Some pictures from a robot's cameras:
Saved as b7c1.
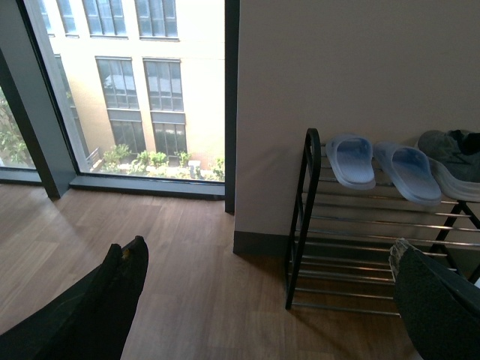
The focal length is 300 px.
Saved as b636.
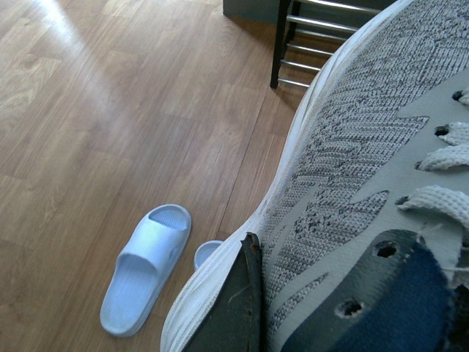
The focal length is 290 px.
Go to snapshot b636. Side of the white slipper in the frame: left.
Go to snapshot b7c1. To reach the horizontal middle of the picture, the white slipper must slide left.
